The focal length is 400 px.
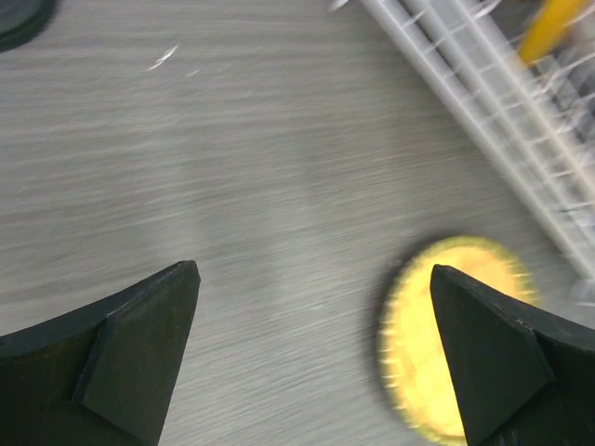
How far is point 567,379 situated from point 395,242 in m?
0.279

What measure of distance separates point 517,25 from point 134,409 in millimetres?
434

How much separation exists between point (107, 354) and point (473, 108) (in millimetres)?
319

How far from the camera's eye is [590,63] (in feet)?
1.270

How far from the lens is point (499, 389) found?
90 millimetres

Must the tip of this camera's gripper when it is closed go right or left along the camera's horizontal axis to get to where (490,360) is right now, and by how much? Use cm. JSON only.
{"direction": "right", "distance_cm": 4.2}

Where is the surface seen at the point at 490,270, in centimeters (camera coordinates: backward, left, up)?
(-35.2, -17.4, -4.3)

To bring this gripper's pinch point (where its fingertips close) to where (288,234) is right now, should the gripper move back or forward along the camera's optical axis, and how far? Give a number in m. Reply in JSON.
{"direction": "forward", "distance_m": 0.160}

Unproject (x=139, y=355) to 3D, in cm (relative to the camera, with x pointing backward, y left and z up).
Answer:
(-10.4, 4.0, -3.4)

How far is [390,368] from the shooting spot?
0.311 meters

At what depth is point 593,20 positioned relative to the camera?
0.355 meters

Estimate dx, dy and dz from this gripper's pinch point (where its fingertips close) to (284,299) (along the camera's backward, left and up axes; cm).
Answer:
(-15.4, 1.5, -3.9)

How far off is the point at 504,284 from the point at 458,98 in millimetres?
173

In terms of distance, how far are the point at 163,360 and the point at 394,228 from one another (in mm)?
257

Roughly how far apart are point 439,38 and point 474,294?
251mm

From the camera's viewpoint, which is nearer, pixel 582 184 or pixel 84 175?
pixel 84 175

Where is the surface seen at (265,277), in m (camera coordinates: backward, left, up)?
(-0.300, 0.023, -0.040)

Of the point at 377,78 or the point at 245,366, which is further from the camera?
the point at 377,78

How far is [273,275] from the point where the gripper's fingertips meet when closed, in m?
0.156

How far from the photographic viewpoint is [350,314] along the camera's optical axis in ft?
1.054

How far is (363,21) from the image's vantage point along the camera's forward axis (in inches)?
13.73

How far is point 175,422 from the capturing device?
0.271 m

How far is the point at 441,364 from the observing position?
1.096 feet

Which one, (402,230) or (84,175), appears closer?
(84,175)

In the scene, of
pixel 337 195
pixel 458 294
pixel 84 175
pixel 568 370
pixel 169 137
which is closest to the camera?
pixel 568 370

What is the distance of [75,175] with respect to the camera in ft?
0.864

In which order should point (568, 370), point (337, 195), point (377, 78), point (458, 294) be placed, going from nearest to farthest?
point (568, 370)
point (458, 294)
point (337, 195)
point (377, 78)
